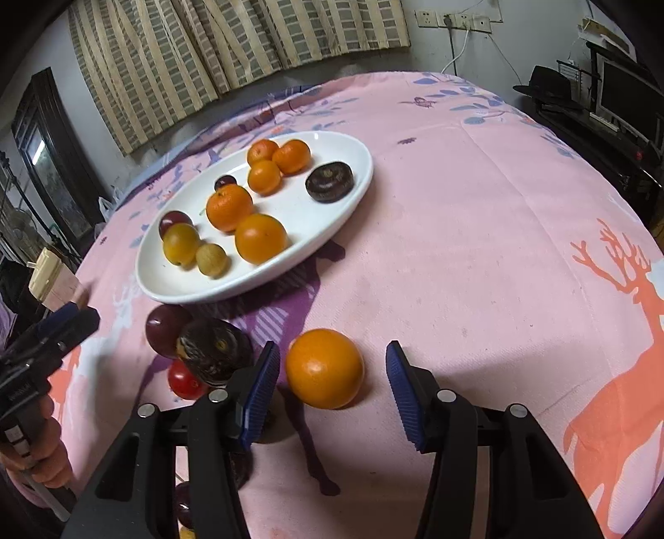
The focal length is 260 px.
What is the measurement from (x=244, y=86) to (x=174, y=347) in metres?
1.126

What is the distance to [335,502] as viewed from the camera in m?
0.088

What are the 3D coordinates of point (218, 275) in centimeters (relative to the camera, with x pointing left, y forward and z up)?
(9.5, 19.4, 0.6)

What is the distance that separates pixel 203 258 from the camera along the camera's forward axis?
17.8 centimetres

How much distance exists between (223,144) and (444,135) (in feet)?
1.367

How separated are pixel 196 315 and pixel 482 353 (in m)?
0.201

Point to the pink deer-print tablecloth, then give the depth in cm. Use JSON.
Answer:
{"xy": [477, 232], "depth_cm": 15.7}

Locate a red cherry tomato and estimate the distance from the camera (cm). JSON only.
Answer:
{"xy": [182, 379], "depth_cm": 12.7}

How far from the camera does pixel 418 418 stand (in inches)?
2.75

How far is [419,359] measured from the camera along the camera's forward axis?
123 millimetres

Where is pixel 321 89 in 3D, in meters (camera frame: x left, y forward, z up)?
(0.029, 0.463, 0.442)

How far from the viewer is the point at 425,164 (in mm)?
219

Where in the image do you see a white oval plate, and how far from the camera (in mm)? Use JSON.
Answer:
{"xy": [352, 166], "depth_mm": 227}

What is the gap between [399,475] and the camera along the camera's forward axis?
0.089 metres

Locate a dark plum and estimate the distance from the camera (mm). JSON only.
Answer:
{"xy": [165, 334], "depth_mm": 144}

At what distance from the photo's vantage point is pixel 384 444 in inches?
4.00

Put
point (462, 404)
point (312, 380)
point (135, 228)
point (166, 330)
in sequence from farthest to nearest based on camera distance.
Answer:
point (135, 228), point (166, 330), point (312, 380), point (462, 404)

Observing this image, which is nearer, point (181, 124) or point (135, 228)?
point (135, 228)

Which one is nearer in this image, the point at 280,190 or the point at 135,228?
the point at 280,190

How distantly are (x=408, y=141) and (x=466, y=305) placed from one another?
0.714 ft

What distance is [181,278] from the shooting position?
0.205 m
